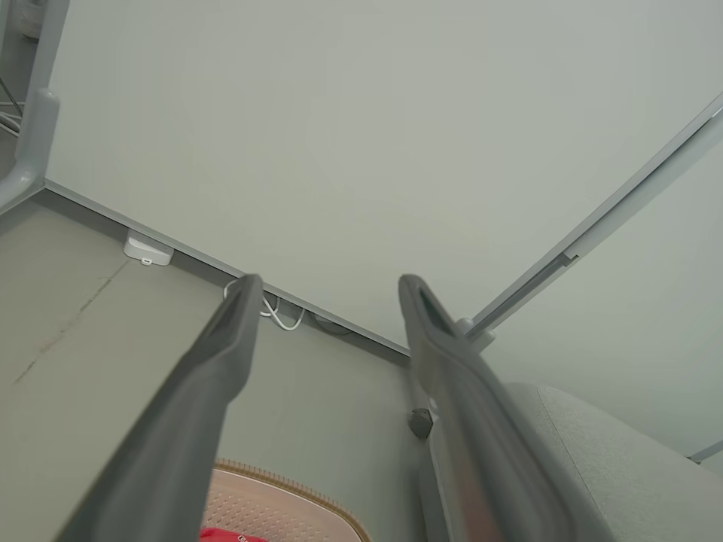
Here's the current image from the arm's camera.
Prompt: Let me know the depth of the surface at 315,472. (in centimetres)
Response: Approximately 65.0 cm

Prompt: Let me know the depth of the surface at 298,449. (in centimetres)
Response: Approximately 66.3 cm

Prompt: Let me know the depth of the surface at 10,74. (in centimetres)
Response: Approximately 88.7 cm

